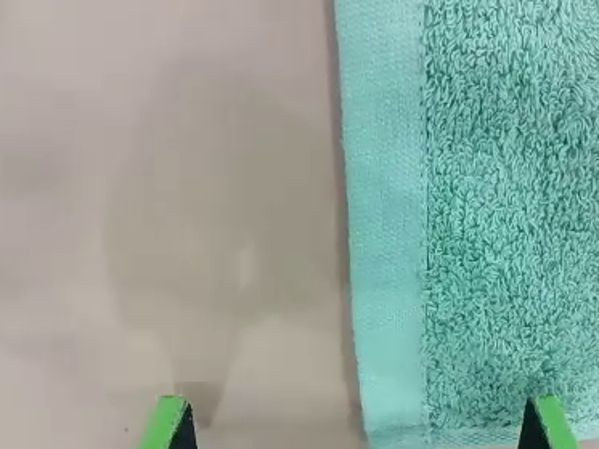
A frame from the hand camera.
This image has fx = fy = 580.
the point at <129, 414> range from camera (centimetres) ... 15
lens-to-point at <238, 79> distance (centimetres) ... 12
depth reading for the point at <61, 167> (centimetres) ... 13
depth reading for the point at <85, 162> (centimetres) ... 13
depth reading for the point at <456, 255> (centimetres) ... 13
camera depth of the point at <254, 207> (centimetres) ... 13
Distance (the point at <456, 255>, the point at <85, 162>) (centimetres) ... 9
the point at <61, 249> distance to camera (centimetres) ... 13
